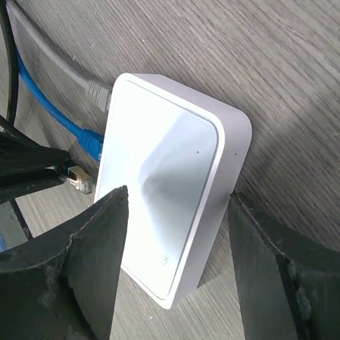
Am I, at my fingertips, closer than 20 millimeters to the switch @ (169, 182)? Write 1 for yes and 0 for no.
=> 1
